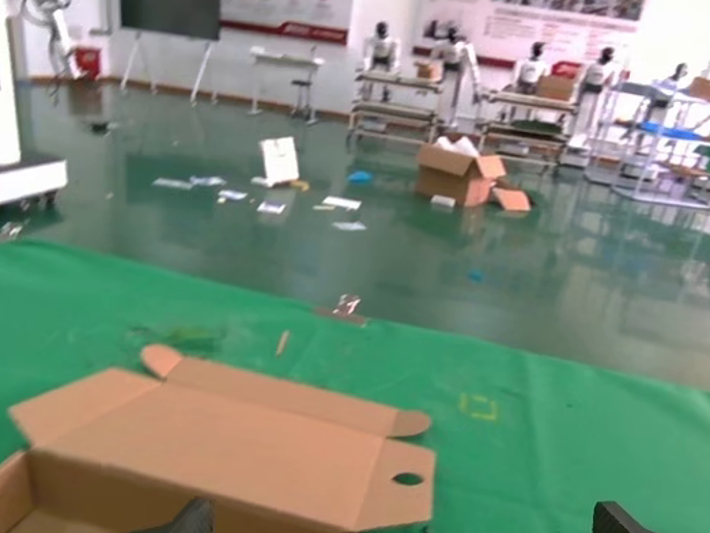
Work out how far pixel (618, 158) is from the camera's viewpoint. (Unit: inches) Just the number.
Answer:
242.7
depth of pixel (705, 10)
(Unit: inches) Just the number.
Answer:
222.5
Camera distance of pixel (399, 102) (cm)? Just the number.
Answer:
648.5
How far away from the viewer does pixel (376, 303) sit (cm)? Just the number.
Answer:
259.8
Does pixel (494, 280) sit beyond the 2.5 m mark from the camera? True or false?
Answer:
True
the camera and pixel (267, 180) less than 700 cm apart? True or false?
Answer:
True
